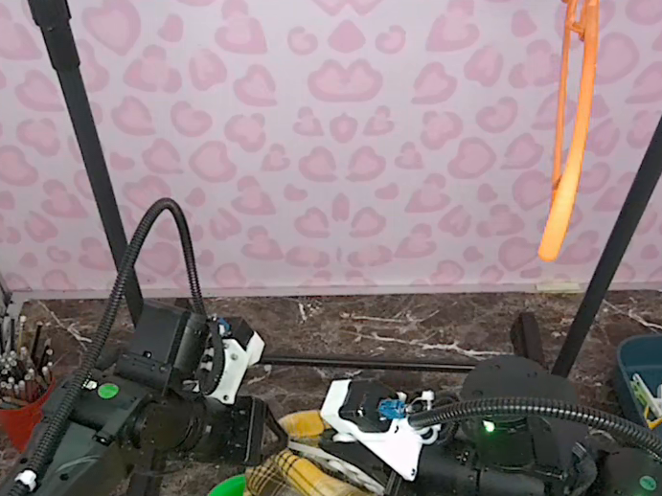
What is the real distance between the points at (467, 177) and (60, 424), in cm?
79.0
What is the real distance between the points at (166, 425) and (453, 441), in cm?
23.2
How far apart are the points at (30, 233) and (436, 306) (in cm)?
68.9
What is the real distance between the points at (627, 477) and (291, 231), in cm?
79.7
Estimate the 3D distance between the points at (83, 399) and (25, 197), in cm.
68.5
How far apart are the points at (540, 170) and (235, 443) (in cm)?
70.1
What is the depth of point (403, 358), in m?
1.16
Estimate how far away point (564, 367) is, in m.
0.96
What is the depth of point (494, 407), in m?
0.46
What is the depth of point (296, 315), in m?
1.21
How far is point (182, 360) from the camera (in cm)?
62.6
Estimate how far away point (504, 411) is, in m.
0.46
